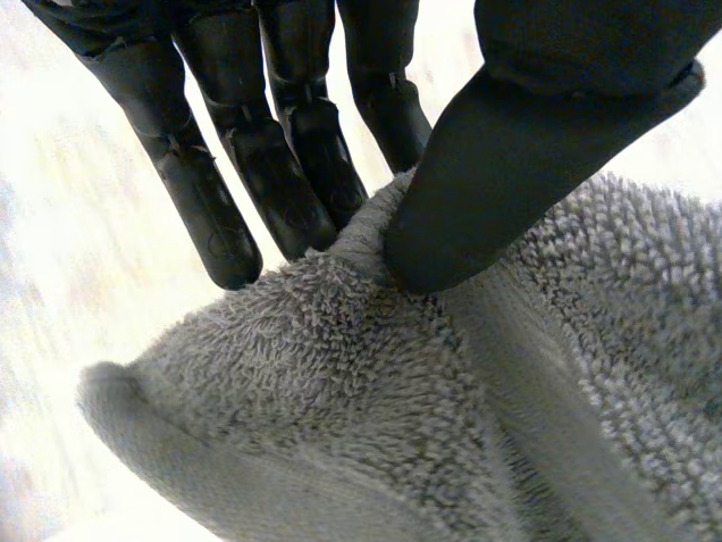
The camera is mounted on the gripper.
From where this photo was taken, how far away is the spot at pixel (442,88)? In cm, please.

approx. 60.3 cm

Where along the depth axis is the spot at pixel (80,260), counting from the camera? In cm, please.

approx. 49.9 cm

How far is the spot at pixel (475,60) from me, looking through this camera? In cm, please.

approx. 61.4 cm

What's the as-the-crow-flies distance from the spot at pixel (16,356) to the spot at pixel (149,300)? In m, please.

approx. 0.148 m

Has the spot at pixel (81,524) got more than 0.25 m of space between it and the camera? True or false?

true

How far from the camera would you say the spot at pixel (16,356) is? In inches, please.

approx. 19.2 in

